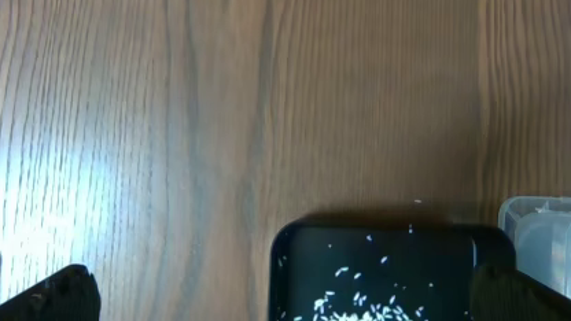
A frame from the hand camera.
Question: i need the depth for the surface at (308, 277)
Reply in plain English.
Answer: Maybe 0.365 m.

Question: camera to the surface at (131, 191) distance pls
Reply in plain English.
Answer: Estimated at 0.352 m.

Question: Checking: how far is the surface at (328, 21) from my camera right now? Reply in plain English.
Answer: The camera is 0.377 m from the surface at (328, 21).

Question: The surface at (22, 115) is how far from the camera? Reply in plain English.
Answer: Looks like 0.343 m.

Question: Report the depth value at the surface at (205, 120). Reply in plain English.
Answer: Somewhere near 0.361 m.

